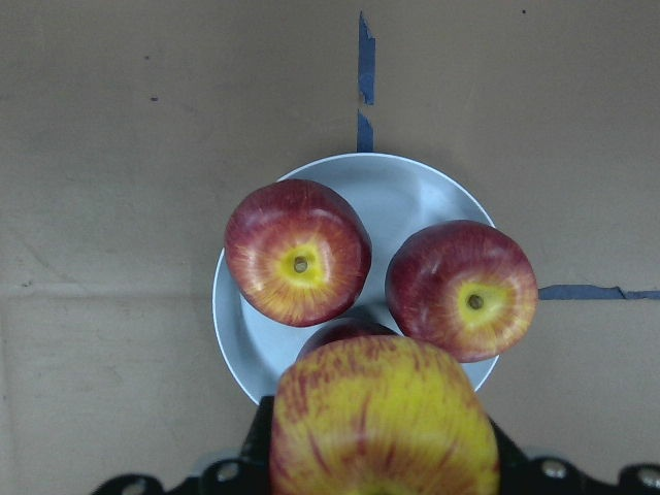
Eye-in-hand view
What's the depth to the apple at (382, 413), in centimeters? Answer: 11.5 cm.
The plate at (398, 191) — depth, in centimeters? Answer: 29.1 cm.
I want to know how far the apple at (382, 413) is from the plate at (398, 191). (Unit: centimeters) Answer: 19.4 cm.
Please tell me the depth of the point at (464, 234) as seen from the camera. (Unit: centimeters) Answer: 24.5 cm.
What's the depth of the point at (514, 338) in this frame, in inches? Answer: 9.6 in.
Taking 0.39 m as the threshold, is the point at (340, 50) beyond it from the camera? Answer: No.
